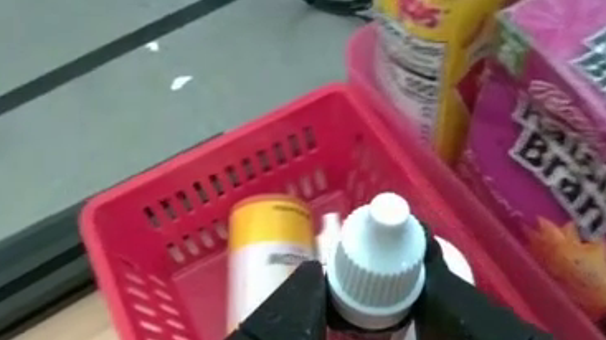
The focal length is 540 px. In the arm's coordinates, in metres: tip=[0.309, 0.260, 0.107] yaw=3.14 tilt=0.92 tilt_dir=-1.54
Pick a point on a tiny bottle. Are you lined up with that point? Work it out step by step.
Tiny bottle: at (375, 273)
Going straight down, the gripper lands at: (369, 280)
Offset right in the picture ≈ 0.000 m
Offset up in the picture ≈ -0.008 m
Picture right, in the arm's axes = (cos(yaw), sin(yaw)) = (cos(3.14), sin(3.14)) = (-1.000, 0.002)
Picture up, in the arm's axes = (-sin(yaw), cos(yaw)) = (-0.002, -1.000)
Move = offset right × picture right + offset up × picture up = 0.000 × (-1.000, 0.002) + (-0.008) × (-0.002, -1.000) = (0.000, 0.008) m
New position = tip + move = (0.309, 0.260) + (0.000, 0.008) = (0.309, 0.268) m
Length of the move = √(0.000² + 0.008²) = 0.008 m
Lined up (within 0.02 m)? 0.008 < 0.02, so yes
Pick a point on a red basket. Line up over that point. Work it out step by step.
Red basket: at (184, 215)
Going straight down, the gripper lands at: (369, 280)
Offset right in the picture ≈ -0.067 m
Offset up in the picture ≈ 0.062 m
Picture right, in the arm's axes = (cos(yaw), sin(yaw)) = (cos(3.14), sin(3.14)) = (-1.000, 0.002)
Picture up, in the arm's axes = (-sin(yaw), cos(yaw)) = (-0.002, -1.000)
Move = offset right × picture right + offset up × picture up = -0.067 × (-1.000, 0.002) + 0.062 × (-0.002, -1.000) = (0.067, -0.062) m
New position = tip + move = (0.309, 0.260) + (0.067, -0.062) = (0.376, 0.198) m
Length of the move = √(0.067² + (-0.062)²) = 0.091 m
Already lined up (within 0.02 m)? 0.091 ≥ 0.02, so no
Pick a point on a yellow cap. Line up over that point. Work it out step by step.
Yellow cap: at (263, 233)
Going straight down, the gripper lands at: (369, 280)
Offset right in the picture ≈ -0.034 m
Offset up in the picture ≈ 0.051 m
Picture right, in the arm's axes = (cos(yaw), sin(yaw)) = (cos(3.14), sin(3.14)) = (-1.000, 0.002)
Picture up, in the arm's axes = (-sin(yaw), cos(yaw)) = (-0.002, -1.000)
Move = offset right × picture right + offset up × picture up = -0.034 × (-1.000, 0.002) + 0.051 × (-0.002, -1.000) = (0.034, -0.051) m
New position = tip + move = (0.309, 0.260) + (0.034, -0.051) = (0.343, 0.209) m
Length of the move = √(0.034² + (-0.051)²) = 0.061 m
Already lined up (within 0.02 m)? 0.061 ≥ 0.02, so no
